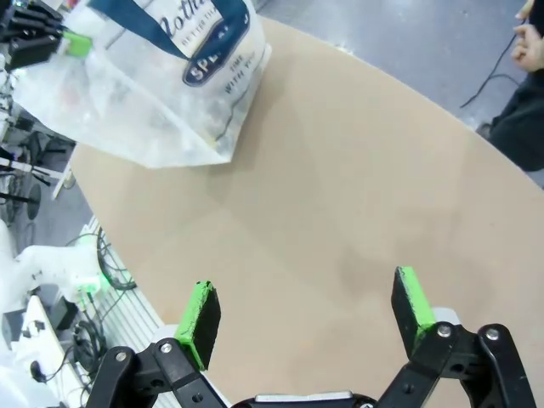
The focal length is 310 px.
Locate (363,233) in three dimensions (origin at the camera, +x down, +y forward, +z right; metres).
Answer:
(0.033, 0.430, 0.130)

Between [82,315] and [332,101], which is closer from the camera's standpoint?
[332,101]

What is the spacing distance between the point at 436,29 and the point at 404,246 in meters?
1.446

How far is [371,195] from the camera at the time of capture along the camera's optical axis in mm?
433

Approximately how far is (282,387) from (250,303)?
0.491ft

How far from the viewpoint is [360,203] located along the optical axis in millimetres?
438

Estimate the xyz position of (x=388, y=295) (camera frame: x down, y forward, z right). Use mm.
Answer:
(120, 404, 164)

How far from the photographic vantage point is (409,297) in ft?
0.325

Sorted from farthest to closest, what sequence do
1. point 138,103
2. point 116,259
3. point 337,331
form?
point 116,259 → point 337,331 → point 138,103

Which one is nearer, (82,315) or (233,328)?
(233,328)

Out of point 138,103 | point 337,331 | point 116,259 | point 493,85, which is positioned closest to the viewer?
point 138,103

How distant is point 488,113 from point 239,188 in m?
1.255

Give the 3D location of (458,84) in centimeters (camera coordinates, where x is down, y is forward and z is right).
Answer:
(-59.0, 117.8, 87.1)

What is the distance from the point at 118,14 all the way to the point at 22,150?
2.425m

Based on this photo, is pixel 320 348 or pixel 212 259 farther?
pixel 212 259

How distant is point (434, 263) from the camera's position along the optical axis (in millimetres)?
385

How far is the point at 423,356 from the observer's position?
7.1 centimetres

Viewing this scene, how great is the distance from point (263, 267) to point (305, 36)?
1.377 feet

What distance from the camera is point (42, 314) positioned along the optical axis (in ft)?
2.672

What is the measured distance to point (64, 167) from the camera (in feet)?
6.165

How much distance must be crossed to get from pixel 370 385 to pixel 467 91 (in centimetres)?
134.9

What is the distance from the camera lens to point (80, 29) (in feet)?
0.765

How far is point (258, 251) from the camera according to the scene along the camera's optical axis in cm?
48.9
